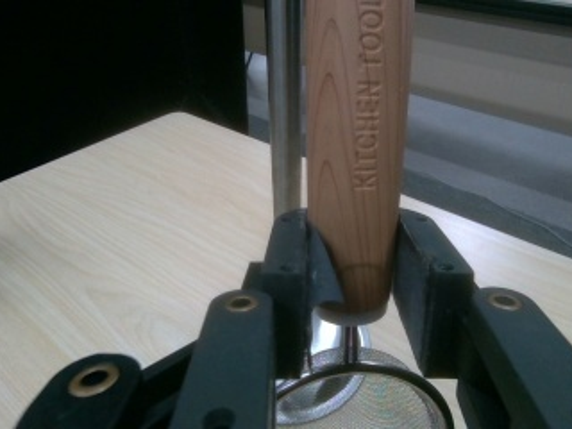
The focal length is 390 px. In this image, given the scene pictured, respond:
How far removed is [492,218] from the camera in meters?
1.525

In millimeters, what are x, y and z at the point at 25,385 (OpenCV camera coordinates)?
(-216, 143, 340)

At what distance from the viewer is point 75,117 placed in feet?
4.108

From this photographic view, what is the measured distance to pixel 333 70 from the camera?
8.3 centimetres

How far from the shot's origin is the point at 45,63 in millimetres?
1129

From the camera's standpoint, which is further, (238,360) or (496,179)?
(496,179)

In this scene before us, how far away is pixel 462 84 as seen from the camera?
1438 millimetres

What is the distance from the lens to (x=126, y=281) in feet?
1.397

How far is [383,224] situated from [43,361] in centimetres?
37.6

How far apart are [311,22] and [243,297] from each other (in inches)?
2.34

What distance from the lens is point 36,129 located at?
1170 millimetres

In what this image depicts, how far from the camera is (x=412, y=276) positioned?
0.083 meters

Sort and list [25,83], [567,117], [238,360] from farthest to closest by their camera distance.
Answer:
[567,117], [25,83], [238,360]

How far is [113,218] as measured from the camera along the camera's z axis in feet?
1.667

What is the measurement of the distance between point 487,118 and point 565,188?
728mm

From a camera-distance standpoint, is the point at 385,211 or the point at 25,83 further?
the point at 25,83

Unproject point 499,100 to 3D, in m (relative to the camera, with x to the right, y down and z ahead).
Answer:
(0.802, -0.426, 1.396)

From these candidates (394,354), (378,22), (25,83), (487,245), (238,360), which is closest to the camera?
(238,360)

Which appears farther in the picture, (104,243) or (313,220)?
(104,243)

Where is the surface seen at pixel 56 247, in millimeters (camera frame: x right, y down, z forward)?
(-266, 38, 470)

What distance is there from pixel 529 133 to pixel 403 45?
245.3cm

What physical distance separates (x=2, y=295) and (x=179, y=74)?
1.277 m

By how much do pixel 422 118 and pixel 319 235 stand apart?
2366 mm
